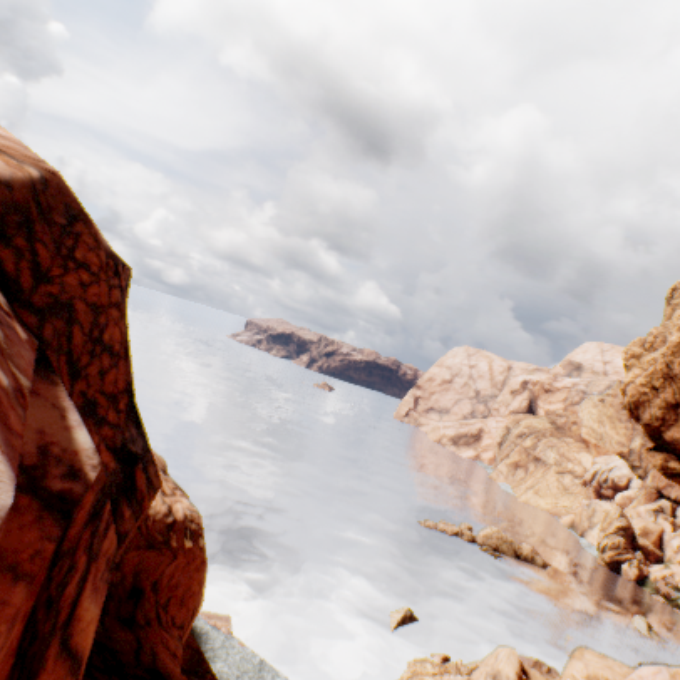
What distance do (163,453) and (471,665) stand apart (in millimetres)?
46809

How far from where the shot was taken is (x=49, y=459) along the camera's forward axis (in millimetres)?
5291

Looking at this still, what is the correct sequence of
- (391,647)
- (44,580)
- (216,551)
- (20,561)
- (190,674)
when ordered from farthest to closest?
1. (216,551)
2. (391,647)
3. (190,674)
4. (44,580)
5. (20,561)

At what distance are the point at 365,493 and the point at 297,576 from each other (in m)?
32.1

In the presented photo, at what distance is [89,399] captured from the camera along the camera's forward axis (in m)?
7.22

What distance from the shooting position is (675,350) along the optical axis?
5557 centimetres

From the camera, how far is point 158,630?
1435 cm

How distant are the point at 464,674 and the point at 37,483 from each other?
39.1 m

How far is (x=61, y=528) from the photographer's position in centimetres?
487

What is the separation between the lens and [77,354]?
7.19 metres

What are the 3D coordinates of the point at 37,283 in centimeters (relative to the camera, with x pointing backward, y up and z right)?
(-672, 74, -384)

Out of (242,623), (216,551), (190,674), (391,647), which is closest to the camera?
(190,674)

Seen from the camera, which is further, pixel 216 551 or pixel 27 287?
pixel 216 551

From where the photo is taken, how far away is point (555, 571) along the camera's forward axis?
7360 cm

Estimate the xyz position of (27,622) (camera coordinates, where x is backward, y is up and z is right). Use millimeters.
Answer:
(-4836, -2372, -2673)

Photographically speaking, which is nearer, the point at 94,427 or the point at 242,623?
the point at 94,427

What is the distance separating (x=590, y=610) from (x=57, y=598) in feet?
237

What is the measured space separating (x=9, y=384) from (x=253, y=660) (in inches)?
1539

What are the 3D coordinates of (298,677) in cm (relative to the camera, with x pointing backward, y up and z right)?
(-3734, -2164, -271)

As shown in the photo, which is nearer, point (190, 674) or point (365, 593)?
point (190, 674)

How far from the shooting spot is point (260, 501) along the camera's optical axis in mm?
65246

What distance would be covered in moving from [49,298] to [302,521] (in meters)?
60.1

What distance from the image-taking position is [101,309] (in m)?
7.93
